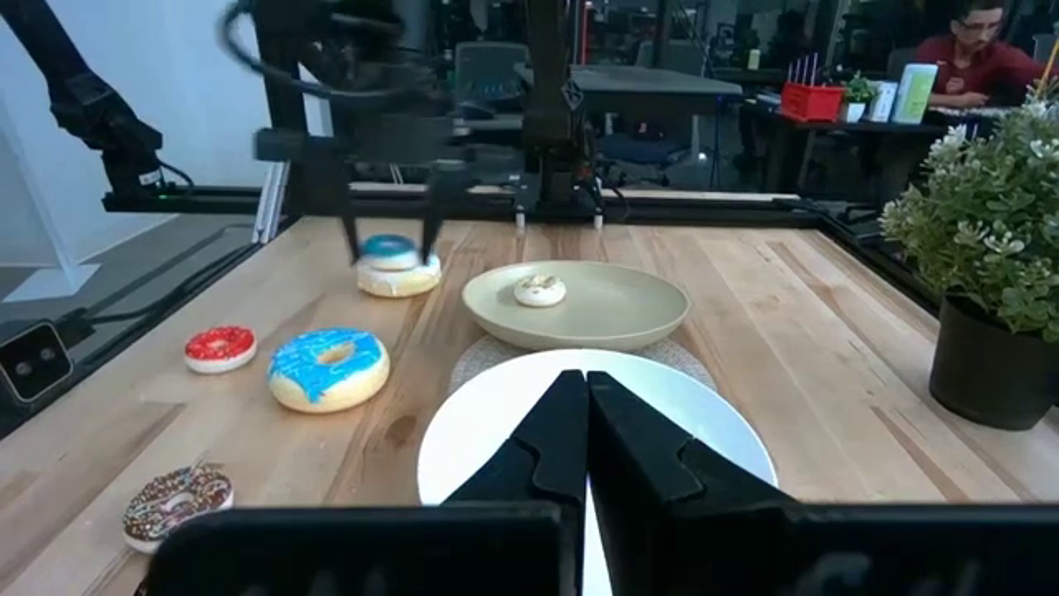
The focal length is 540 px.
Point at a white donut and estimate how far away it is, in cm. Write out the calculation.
Location: (538, 288)
Edge pixels: (513, 291), (565, 291)
Apparent size = 565 - 513 = 52 px
True size: about 4.8 cm
Distance = focal length * true size / apparent size = 540 * 4.8 / 52 = 49.8 cm
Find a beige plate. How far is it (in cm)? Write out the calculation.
Location: (619, 312)
Edge pixels: (465, 303), (688, 307)
Apparent size = sqrt((688 - 465)^2 + (307 - 303)^2) = 223 px
True size: about 19.0 cm
Distance = focal length * true size / apparent size = 540 * 19.0 / 223 = 46.0 cm
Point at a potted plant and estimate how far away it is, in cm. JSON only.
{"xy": [972, 224], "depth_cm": 32.4}
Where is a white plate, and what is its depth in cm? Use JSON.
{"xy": [490, 404], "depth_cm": 34.1}
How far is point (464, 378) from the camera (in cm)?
40.8
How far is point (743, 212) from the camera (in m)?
0.776
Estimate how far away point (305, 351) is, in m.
0.384
